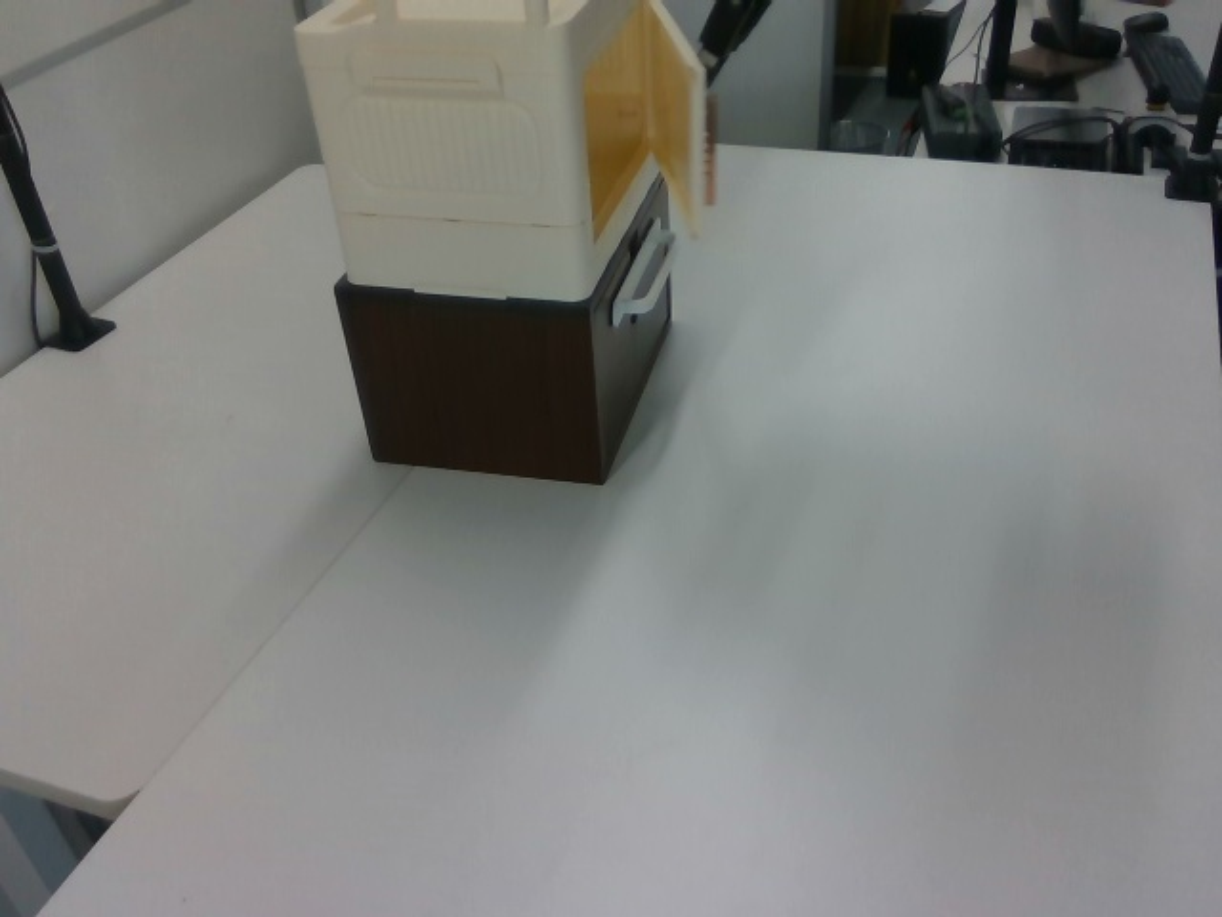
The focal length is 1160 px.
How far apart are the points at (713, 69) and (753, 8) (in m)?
0.064
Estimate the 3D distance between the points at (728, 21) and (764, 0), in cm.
4.2
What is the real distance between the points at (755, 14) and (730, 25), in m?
0.038
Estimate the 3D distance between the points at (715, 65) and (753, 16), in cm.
5.6
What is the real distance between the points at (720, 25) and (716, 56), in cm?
4.3
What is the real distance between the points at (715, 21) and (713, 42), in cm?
2.4
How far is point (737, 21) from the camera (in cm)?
97.7
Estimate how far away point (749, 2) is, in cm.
99.1
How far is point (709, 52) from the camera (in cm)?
103.4
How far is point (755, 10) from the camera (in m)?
1.007
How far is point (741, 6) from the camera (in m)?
0.968
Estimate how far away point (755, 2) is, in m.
0.997
